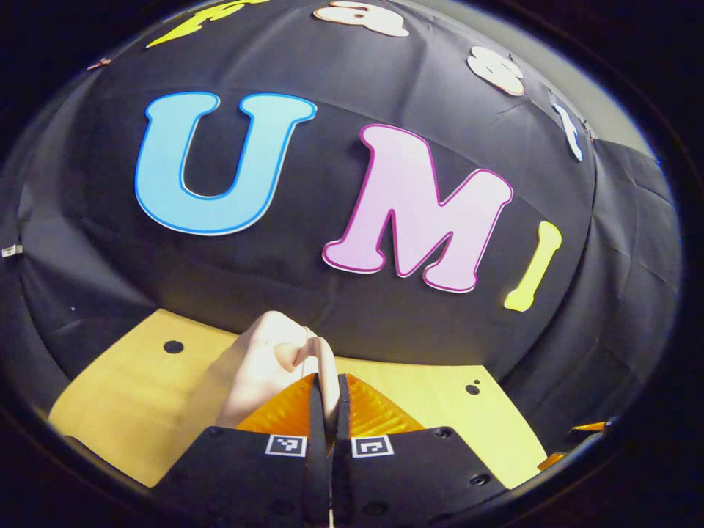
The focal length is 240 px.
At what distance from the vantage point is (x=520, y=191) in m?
0.447

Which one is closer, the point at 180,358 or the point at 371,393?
the point at 371,393

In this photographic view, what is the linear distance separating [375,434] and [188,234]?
1.458ft

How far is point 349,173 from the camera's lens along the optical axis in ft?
1.167

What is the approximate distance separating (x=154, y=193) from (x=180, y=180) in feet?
0.205

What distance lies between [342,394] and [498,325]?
0.710 meters

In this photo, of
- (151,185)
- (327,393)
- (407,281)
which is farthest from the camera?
(407,281)

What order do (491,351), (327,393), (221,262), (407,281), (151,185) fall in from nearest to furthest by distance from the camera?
1. (327,393)
2. (151,185)
3. (221,262)
4. (407,281)
5. (491,351)

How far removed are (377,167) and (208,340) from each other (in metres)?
0.589

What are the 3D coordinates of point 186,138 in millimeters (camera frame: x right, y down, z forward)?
(-262, -236, 261)

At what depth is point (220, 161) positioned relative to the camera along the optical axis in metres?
0.296

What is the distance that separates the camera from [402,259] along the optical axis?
444mm

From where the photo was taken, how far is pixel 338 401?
9.5 centimetres

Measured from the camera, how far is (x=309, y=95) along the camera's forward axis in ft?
0.920

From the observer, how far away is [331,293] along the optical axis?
46.2 centimetres

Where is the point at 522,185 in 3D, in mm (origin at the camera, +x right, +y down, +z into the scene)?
(427, -221, 444)

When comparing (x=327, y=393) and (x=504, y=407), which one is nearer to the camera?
(x=327, y=393)

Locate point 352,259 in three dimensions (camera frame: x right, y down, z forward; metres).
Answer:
(0.001, -0.010, 0.424)

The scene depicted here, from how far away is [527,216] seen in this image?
0.480 metres

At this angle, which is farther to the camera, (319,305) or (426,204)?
(319,305)

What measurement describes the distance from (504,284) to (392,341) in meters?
0.347

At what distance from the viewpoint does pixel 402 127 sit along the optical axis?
0.336 m

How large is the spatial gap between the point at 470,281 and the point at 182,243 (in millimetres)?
624
